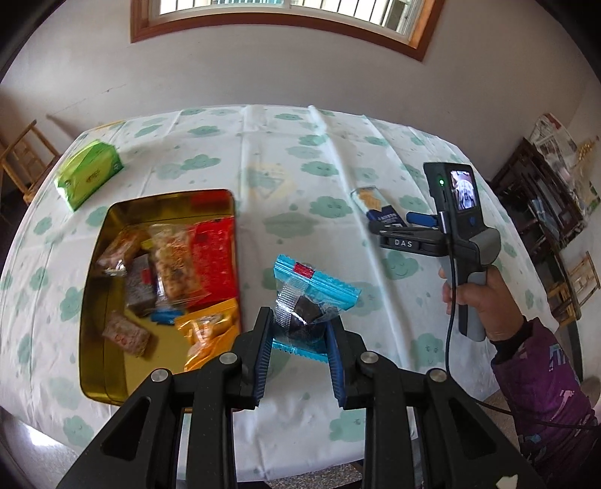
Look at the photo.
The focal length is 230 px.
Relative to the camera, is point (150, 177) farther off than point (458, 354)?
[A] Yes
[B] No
A
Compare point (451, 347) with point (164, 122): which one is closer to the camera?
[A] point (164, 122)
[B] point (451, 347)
B
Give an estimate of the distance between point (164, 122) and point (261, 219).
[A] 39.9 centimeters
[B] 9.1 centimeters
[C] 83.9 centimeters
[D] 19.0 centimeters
A
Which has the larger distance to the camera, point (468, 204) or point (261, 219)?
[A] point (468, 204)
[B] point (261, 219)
B
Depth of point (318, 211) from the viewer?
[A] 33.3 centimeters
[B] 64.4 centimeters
A
